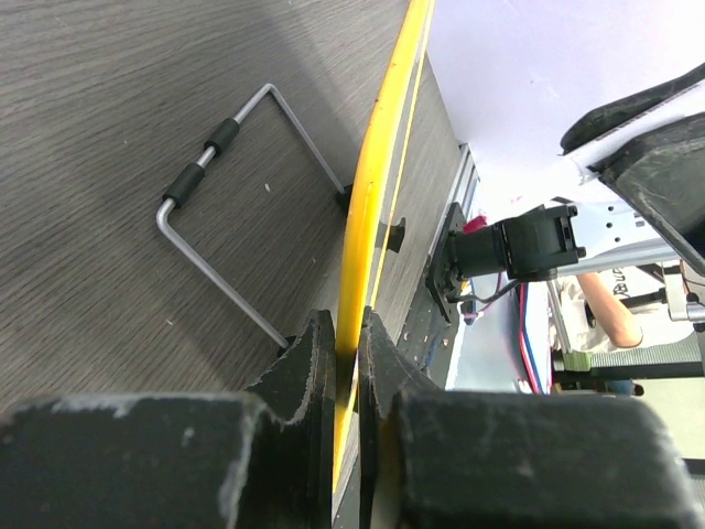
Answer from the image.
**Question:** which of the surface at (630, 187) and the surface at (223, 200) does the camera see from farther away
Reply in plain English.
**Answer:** The farther one is the surface at (223, 200).

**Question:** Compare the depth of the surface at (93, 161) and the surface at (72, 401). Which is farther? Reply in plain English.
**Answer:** That would be the surface at (93, 161).

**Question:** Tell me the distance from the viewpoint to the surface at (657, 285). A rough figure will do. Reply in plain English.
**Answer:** About 985 millimetres.

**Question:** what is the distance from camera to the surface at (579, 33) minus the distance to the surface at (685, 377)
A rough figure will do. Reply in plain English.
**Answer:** Just about -3326 millimetres.

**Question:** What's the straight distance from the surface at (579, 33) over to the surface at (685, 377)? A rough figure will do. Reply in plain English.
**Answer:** approx 4522 millimetres

